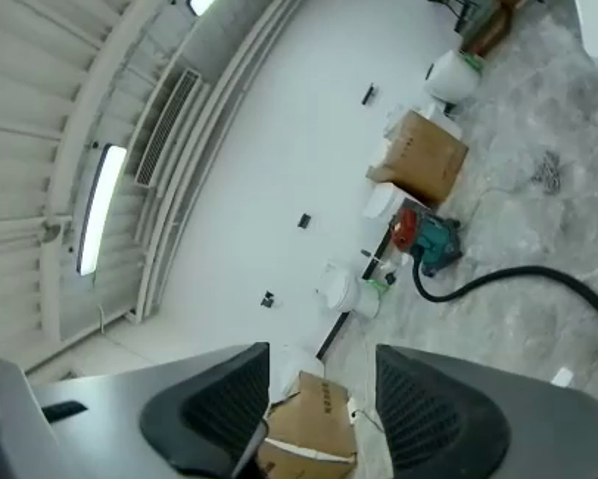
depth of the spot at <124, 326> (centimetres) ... 248.4
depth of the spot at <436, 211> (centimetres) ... 176.3
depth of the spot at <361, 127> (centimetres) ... 244.0
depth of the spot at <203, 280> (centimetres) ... 290.9
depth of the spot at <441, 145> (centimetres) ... 158.8
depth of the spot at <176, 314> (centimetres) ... 303.8
